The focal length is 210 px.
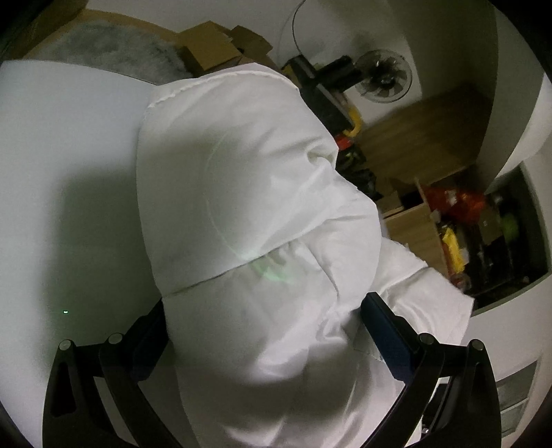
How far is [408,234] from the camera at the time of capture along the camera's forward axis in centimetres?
135.2

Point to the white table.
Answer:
(69, 138)

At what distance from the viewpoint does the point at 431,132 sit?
1.47 metres

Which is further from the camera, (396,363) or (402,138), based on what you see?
(402,138)

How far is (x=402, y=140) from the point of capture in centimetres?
168.9

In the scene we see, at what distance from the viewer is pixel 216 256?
0.08m

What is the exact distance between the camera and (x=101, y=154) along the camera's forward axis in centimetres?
10.0

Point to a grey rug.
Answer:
(114, 45)

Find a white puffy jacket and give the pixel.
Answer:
[242,172]

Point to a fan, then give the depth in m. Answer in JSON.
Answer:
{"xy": [383, 81], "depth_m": 1.006}

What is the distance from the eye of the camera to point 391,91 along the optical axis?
1052 millimetres

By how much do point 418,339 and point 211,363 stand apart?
0.08m

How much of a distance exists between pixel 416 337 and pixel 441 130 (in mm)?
2319

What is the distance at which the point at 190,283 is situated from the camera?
81mm

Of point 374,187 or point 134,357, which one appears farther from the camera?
point 374,187

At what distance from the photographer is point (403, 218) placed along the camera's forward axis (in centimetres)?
138.3

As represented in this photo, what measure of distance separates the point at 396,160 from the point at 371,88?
86.9 cm

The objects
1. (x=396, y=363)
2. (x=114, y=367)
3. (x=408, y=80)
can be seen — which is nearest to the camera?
(x=114, y=367)

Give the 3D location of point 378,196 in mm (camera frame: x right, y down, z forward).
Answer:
(912, -316, 1641)

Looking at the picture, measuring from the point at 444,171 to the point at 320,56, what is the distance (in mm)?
1437

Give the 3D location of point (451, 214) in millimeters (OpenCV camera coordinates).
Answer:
(1430, -155, 1246)
